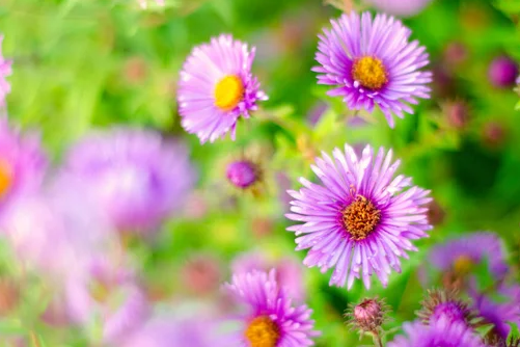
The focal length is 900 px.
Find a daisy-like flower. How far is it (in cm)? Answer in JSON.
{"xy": [358, 215], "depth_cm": 23.9}
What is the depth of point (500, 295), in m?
0.262
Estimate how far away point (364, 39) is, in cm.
25.0
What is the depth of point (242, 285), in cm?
24.1
